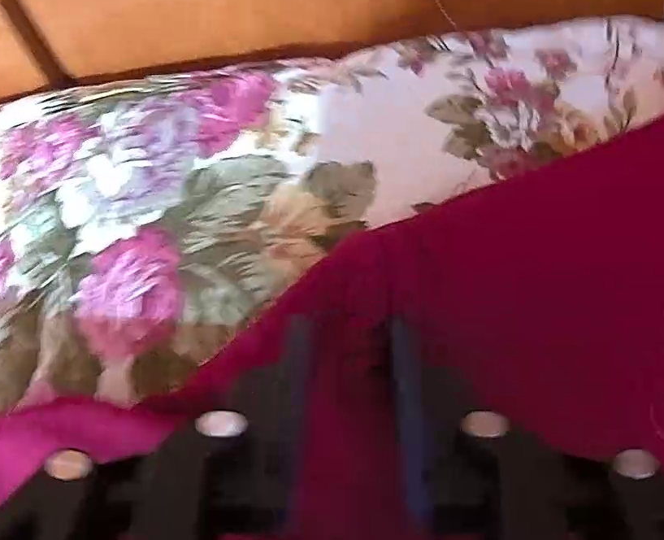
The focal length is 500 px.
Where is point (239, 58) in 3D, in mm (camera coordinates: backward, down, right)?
(-266, -120, -54)

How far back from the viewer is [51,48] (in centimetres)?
26.1

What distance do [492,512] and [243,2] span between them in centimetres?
25.5

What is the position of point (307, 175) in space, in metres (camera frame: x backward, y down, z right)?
(-0.181, -0.034, -0.009)

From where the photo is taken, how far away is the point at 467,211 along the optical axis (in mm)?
143

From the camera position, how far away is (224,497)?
0.235ft

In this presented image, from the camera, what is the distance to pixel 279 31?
250 millimetres

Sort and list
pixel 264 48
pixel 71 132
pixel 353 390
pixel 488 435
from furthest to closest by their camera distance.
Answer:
pixel 264 48 → pixel 71 132 → pixel 353 390 → pixel 488 435

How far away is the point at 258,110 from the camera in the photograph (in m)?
0.201

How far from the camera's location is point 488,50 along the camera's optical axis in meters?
0.192

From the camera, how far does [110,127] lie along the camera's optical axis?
0.729 ft

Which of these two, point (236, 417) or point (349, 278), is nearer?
point (236, 417)

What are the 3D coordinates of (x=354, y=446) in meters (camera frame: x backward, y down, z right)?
(-0.111, 0.041, 0.005)

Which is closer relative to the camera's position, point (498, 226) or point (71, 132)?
point (498, 226)

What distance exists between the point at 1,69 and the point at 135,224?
0.205 m

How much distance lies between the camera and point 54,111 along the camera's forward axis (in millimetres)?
240

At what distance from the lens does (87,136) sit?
0.224 metres

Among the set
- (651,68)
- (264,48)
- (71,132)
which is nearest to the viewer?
(651,68)

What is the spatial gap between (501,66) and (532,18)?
7.7 centimetres

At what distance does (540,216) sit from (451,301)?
38 millimetres

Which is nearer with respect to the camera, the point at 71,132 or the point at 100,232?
the point at 100,232

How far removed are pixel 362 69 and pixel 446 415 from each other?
15.8 centimetres

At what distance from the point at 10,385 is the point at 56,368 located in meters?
0.029
